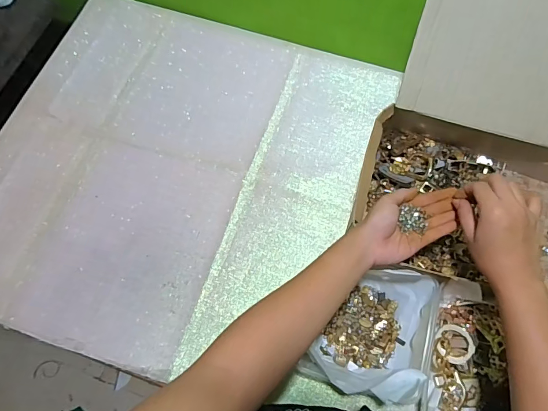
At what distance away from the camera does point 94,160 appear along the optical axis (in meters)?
0.679

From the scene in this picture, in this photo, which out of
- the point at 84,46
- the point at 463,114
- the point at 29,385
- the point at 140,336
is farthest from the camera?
the point at 29,385

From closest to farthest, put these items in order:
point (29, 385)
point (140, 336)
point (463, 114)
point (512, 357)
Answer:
point (512, 357) → point (463, 114) → point (140, 336) → point (29, 385)

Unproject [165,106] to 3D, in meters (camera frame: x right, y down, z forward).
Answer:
(-0.189, -0.175, 0.704)

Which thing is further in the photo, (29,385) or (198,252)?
(29,385)

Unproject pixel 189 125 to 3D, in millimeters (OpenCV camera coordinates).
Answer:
(-145, -139, 691)

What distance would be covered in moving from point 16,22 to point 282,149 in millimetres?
634

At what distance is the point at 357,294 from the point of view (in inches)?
21.34

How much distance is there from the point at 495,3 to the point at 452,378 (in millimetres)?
484

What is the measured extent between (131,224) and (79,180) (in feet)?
0.421

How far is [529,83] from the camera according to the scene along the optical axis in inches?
18.88

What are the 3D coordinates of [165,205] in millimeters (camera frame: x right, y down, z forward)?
(-173, 0, 637)

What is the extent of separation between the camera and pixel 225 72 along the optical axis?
71.5 centimetres

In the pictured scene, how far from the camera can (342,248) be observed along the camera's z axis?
0.417 m

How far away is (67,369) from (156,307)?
1.008m

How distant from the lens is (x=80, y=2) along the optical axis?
0.833 metres

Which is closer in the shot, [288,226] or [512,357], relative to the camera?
[512,357]

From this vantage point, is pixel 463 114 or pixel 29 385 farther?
pixel 29 385

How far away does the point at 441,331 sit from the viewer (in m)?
0.494

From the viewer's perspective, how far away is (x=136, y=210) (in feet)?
2.090

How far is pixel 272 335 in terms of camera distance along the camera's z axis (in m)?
0.358

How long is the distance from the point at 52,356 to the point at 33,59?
1.003 metres

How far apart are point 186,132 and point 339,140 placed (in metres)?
0.267
